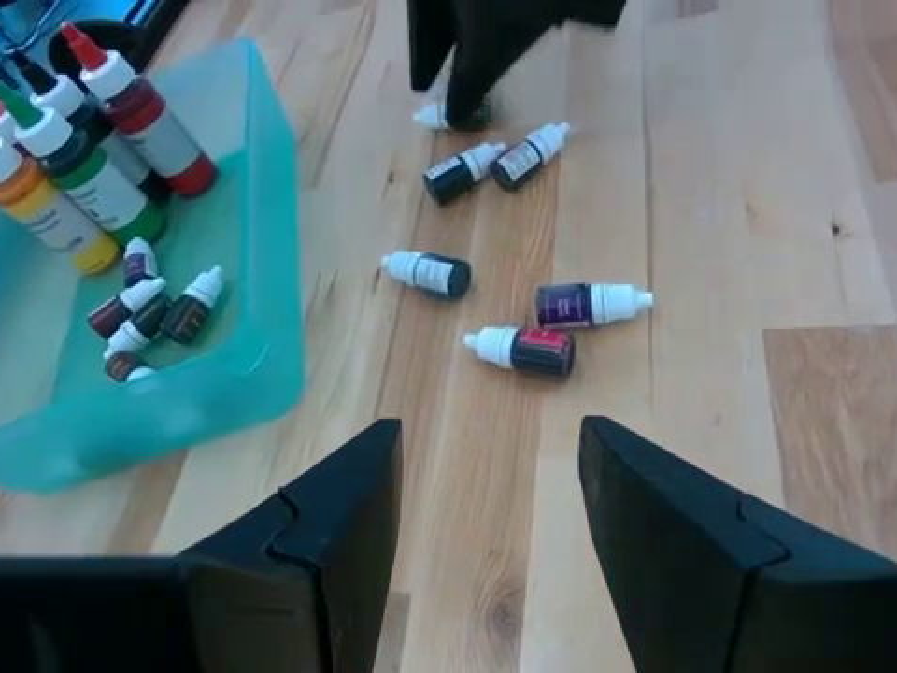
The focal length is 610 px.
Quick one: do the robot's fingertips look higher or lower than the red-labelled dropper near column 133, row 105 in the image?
Lower.
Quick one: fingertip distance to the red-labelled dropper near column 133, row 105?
Approximately 364 mm.
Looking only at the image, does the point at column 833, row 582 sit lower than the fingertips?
Yes.
